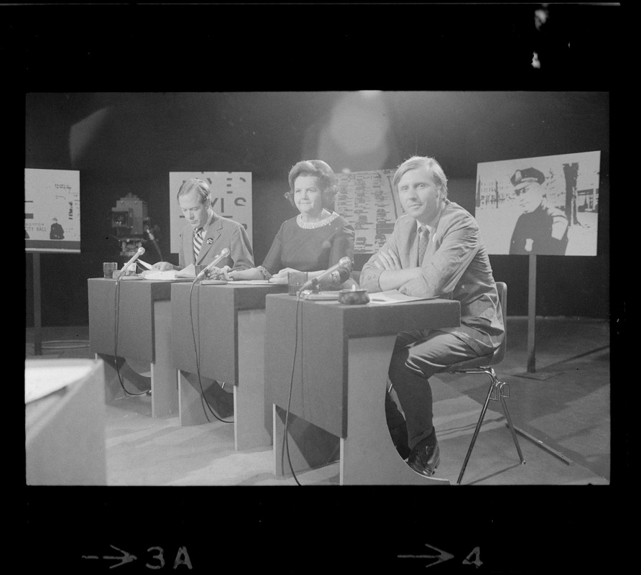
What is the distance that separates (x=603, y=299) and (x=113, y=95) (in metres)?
2.32

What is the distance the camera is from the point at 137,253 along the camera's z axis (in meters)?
2.30

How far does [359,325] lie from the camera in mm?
1983

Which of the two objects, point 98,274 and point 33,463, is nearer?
point 33,463

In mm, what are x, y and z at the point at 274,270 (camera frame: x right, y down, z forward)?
(-209, -76, 2309)

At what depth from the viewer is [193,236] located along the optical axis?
232 centimetres

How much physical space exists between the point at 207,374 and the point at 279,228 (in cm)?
81

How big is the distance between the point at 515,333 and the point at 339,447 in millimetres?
935

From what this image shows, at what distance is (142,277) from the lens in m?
2.36

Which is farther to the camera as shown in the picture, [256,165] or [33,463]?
[256,165]

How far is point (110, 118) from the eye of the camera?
2.21m

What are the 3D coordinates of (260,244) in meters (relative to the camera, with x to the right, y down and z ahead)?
(-0.27, -0.19, 2.27)

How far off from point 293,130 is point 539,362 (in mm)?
1483

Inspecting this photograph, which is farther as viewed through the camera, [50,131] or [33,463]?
[50,131]

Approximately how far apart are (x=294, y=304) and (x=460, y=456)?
0.97 metres

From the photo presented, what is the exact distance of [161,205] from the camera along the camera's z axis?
89.3 inches

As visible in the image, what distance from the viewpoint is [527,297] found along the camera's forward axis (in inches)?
87.8

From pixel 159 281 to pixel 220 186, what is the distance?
1.79 feet

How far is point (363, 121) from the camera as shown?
7.13 ft

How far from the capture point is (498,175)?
86.1 inches

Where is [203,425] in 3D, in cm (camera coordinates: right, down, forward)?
(-57, 67, 247)
